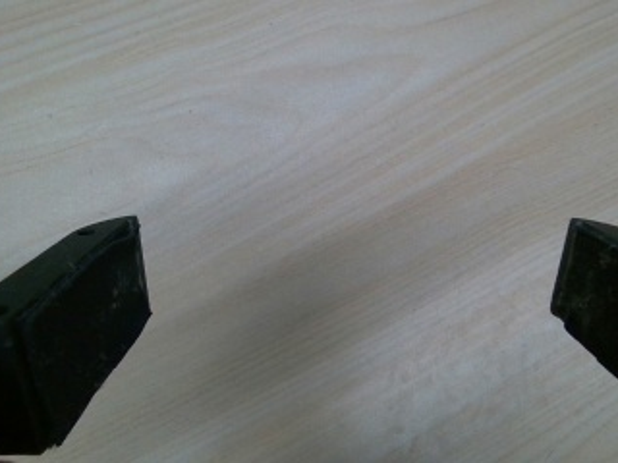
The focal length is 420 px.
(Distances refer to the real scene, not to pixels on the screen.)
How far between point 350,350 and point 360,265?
0.104 feet

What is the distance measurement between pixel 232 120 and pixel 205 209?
3.7cm

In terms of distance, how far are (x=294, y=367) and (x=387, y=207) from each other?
7.0 centimetres

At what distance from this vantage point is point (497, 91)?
17.9 cm

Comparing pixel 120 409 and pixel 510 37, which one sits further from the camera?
pixel 510 37

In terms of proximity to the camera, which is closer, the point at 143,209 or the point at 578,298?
the point at 578,298

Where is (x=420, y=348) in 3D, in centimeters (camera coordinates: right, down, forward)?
(4.2, 4.4, 15.7)

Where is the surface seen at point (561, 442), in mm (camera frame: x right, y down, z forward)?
(95, 80, 155)

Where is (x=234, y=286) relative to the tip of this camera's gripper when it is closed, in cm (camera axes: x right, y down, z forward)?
(-4.0, 1.8, 4.4)

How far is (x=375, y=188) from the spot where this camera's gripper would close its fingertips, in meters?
0.060

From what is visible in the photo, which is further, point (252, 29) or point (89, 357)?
point (252, 29)

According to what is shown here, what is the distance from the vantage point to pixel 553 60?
0.185m

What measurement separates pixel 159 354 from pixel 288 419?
51mm

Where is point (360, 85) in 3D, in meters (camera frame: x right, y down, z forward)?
(0.021, -0.061, 0.174)

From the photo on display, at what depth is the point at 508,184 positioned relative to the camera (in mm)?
172

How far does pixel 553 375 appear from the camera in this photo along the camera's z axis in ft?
0.522

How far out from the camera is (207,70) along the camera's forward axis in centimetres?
16.9

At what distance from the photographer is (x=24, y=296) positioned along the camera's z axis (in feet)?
0.211

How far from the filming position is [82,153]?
15.9cm

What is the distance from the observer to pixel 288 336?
15.3 cm

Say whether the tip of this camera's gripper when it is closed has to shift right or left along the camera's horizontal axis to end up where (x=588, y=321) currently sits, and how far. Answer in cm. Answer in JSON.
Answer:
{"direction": "right", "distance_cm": 4.3}

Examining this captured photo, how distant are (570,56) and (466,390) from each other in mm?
155

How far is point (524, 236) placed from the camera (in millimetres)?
168

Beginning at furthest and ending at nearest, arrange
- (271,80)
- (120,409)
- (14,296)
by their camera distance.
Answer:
(271,80) → (120,409) → (14,296)

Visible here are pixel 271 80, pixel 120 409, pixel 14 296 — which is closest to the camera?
pixel 14 296

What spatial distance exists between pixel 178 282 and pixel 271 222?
40mm

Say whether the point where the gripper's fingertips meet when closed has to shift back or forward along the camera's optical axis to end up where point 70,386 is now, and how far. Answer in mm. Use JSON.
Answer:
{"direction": "back", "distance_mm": 40}
